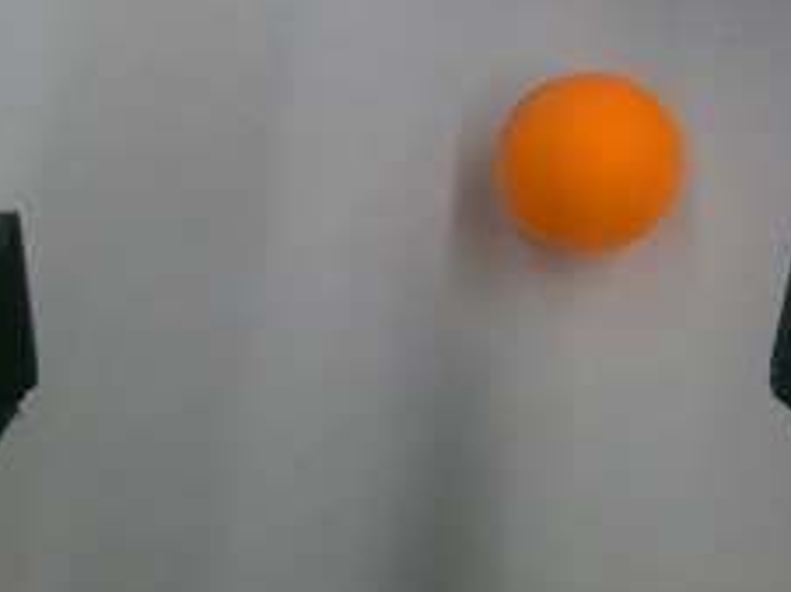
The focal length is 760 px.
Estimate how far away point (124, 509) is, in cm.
18.3
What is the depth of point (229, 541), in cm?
17.8
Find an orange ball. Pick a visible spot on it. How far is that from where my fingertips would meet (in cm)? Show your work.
Where the fingertips would meet: pixel (400, 240), depth ≈ 11.4 cm
Orange ball: pixel (589, 152), depth ≈ 15.4 cm
Forward = object depth − fingertip depth = 15.4 − 11.4 = 4.0 cm
Right of the fingertips ≈ 4.2 cm
Down from the fingertips ≈ -1.5 cm
Straight-line distance = √(forward² + right² + down²) = √(4.0² + 4.2² + (-1.5)²) = 6.0 cm
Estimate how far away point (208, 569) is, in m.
0.176
